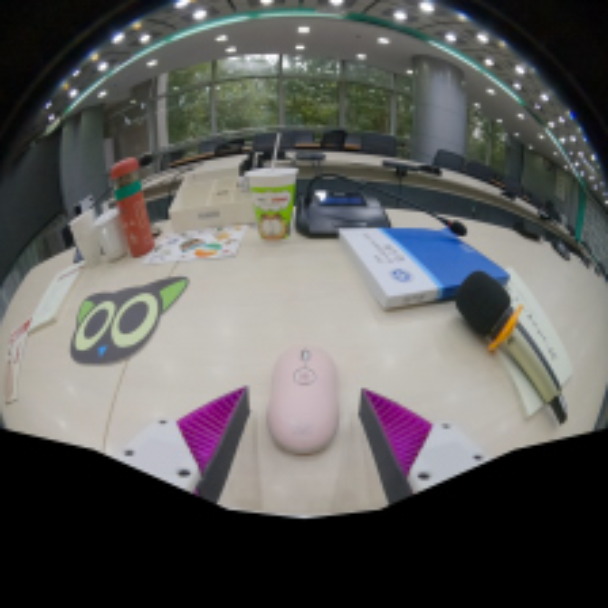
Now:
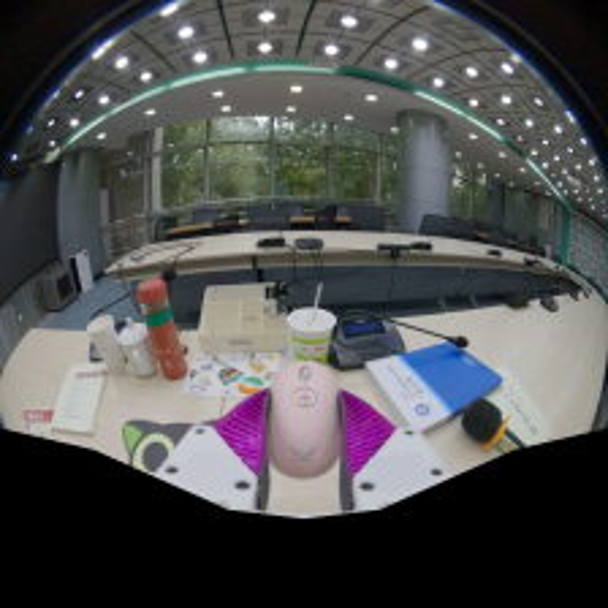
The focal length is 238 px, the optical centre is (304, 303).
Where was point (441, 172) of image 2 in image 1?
[457, 115]
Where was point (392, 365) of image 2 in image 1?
[370, 233]
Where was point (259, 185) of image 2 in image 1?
[270, 120]
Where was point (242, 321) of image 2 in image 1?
[214, 196]
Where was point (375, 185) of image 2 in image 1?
[390, 121]
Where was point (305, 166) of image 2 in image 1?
[319, 102]
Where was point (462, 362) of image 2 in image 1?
[459, 248]
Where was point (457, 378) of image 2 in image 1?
[451, 258]
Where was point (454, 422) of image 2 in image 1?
[446, 305]
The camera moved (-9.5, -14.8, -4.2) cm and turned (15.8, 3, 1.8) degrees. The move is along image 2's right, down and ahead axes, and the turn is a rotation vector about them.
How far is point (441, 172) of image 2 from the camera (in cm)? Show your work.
Match in image 1: (457, 115)
Lens distortion: too large to triangulate
Depth by eye ≈ 303.0 cm
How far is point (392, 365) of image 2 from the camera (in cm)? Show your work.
Match in image 1: (370, 233)
Lens distortion: too large to triangulate
Depth by eye ≈ 48.6 cm
